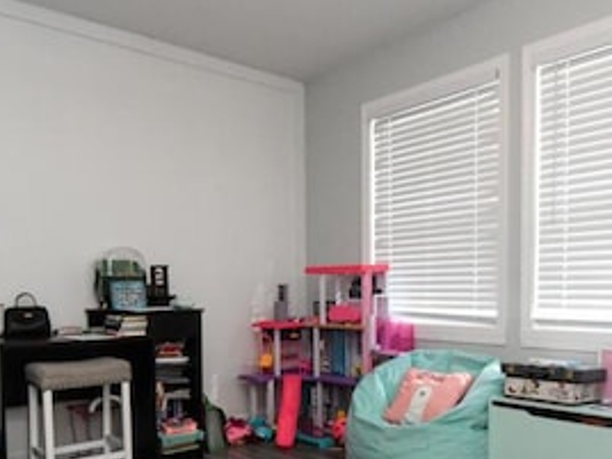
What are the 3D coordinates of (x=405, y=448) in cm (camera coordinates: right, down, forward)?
(48, 107, 286)

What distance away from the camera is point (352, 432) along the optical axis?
3136 mm

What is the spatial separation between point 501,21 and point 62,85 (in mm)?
2381

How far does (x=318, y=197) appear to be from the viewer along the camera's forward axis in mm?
4509

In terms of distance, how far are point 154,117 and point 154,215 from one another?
0.59 metres

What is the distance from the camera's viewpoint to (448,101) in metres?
3.75

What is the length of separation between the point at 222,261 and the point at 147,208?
62cm

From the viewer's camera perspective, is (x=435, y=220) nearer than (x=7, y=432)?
No

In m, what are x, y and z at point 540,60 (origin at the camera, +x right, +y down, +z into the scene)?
(1.15, -0.80, 3.29)

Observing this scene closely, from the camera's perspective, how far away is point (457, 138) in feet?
12.1

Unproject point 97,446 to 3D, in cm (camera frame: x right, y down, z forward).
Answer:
(-111, 115, 307)

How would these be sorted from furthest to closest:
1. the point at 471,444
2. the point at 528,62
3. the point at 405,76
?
the point at 405,76, the point at 528,62, the point at 471,444

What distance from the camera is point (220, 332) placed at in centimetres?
405

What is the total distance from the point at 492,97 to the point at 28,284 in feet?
8.89

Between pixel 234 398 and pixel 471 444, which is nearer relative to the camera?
pixel 471 444

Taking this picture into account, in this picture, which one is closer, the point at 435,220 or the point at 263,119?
the point at 435,220

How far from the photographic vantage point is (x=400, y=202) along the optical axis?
397 centimetres

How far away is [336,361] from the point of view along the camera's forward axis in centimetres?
385

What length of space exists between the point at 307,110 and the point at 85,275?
2.06 m

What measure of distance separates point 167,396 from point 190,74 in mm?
2035

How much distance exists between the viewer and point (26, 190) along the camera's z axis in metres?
3.35

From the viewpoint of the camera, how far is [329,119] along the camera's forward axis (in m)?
4.48

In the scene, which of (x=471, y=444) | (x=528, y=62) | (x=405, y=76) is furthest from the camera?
(x=405, y=76)
